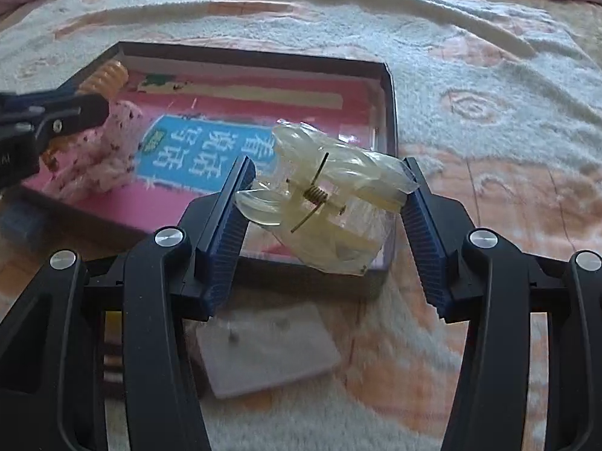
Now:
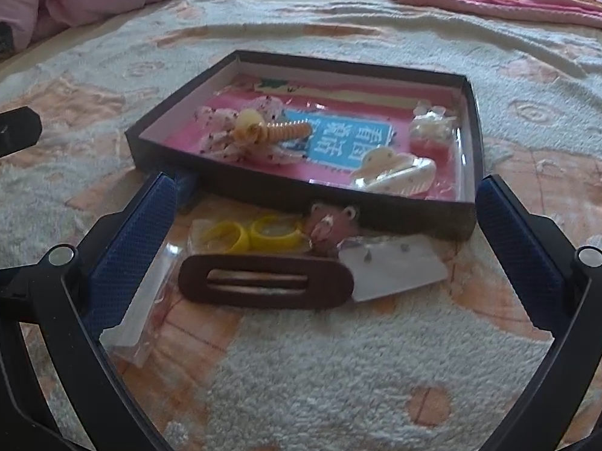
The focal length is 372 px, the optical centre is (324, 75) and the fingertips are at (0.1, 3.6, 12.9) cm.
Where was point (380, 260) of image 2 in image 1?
[247, 344]
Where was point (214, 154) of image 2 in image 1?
[64, 188]
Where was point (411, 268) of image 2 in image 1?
[290, 354]
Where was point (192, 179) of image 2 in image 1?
[43, 219]
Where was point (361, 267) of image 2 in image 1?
[224, 352]
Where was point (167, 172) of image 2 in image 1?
[18, 210]
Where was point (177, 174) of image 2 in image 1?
[28, 213]
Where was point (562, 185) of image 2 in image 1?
[507, 210]
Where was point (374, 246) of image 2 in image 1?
[237, 326]
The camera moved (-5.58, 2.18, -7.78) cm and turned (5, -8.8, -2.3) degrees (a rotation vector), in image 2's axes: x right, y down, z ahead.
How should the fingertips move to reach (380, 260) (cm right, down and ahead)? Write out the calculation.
In image 1: (247, 344)
Lens distortion: too large to triangulate
Depth ≈ 20.9 cm
Right of the camera ≈ 3.5 cm
Down from the camera ≈ 11.5 cm
Offset = (right, down, depth) − fingertips = (3.5, 11.5, 20.9) − (0.1, 3.6, 12.9) = (3.4, 7.9, 8.0) cm
If I closed now, would that point be between the fingertips? no
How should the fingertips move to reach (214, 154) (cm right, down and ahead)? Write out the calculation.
In image 1: (64, 188)
Lens distortion: too large to triangulate
Depth ≈ 28.6 cm
Right of the camera ≈ -8.9 cm
Down from the camera ≈ 6.4 cm
Offset = (right, down, depth) − fingertips = (-8.9, 6.4, 28.6) − (0.1, 3.6, 12.9) = (-9.0, 2.8, 15.7) cm
If I closed now, would that point be between the fingertips? no
